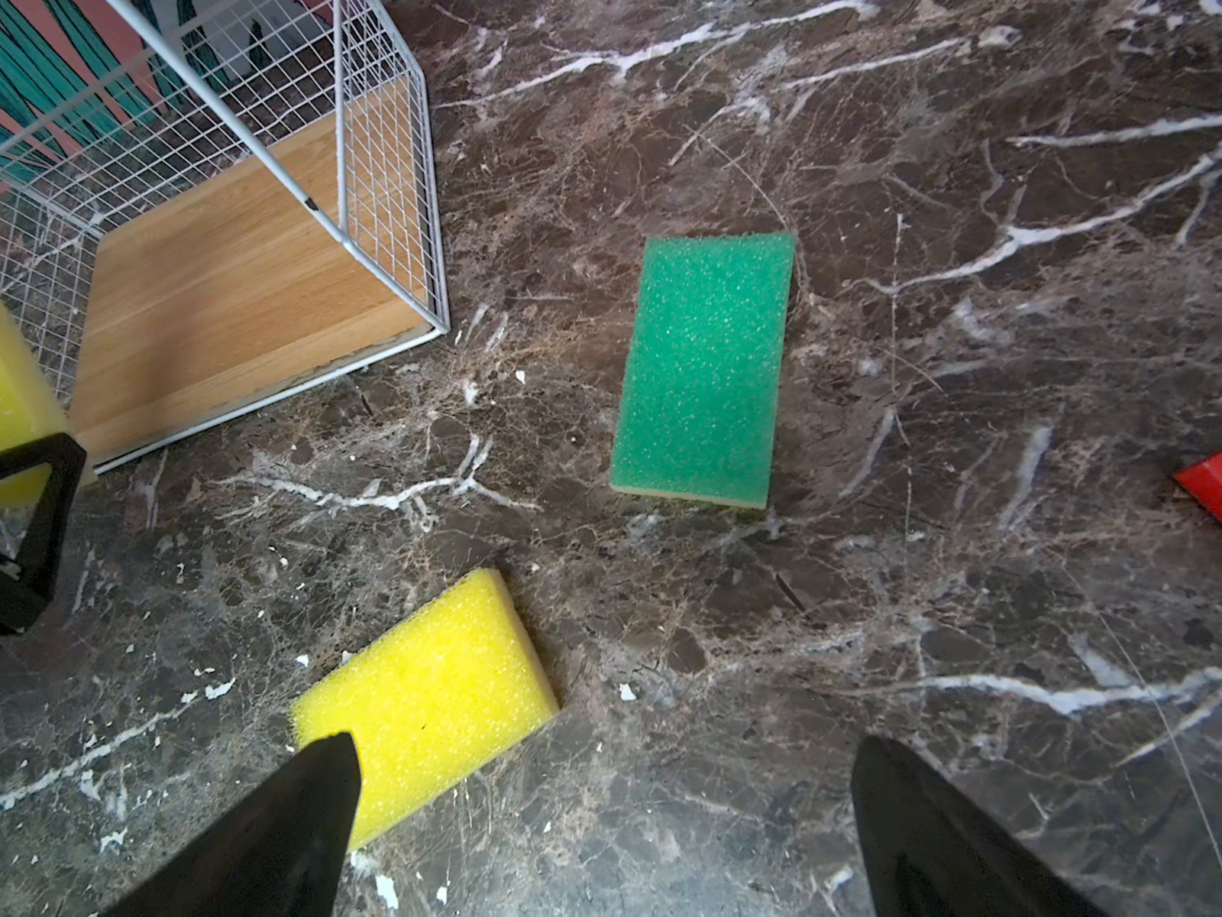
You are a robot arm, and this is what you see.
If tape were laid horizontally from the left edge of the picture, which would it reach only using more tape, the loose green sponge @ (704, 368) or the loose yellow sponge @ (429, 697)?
the loose green sponge
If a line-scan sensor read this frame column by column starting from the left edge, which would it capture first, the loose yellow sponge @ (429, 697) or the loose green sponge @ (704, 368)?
the loose yellow sponge
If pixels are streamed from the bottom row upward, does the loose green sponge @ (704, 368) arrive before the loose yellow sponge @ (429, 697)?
no
